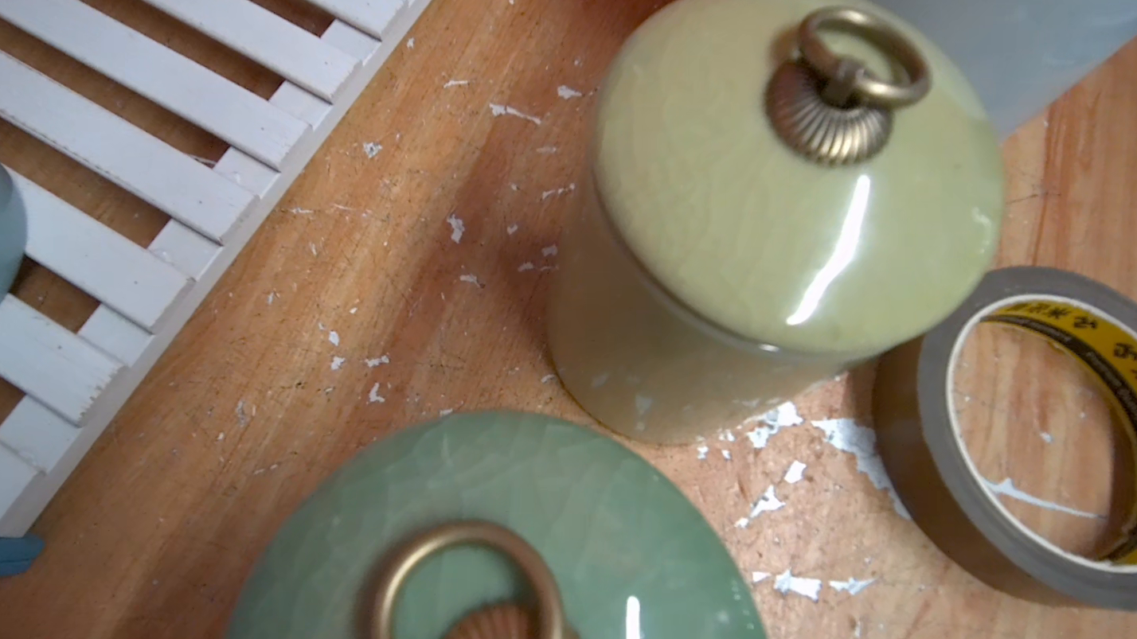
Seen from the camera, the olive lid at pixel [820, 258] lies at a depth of 9.2cm.
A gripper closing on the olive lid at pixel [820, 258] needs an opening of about 7.7cm.
